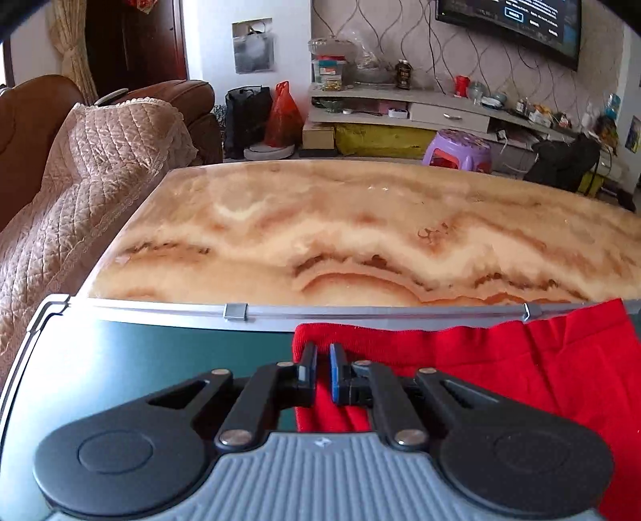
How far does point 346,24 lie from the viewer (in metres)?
1.255

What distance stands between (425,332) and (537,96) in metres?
2.272

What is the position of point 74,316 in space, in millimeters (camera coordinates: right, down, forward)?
(-214, 32, 187)

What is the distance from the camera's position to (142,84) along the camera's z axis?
1.602 meters

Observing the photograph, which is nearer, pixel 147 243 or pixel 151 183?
pixel 147 243

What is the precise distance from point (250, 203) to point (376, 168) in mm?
180

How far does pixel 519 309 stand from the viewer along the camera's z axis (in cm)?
19.3

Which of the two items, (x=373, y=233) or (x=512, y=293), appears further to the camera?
(x=373, y=233)

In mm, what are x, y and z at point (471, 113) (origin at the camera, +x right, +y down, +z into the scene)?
(811, -910, 1320)

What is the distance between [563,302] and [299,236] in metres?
0.267

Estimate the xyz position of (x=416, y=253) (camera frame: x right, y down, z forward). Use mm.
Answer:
(83, -23, 262)

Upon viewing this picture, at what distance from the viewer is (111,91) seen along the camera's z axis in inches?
59.12

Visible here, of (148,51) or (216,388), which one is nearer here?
(216,388)

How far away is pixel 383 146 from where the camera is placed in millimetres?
1487

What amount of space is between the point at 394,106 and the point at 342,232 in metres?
1.482

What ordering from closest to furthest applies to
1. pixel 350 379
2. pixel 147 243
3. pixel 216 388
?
pixel 216 388 < pixel 350 379 < pixel 147 243

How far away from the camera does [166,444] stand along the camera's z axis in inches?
2.03

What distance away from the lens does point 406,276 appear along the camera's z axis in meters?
0.241

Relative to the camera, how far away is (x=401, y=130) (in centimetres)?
142.5

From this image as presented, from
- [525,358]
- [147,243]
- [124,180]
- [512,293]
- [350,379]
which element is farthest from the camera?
[124,180]

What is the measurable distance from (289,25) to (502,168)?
1496mm

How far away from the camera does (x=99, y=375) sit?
6.03 inches
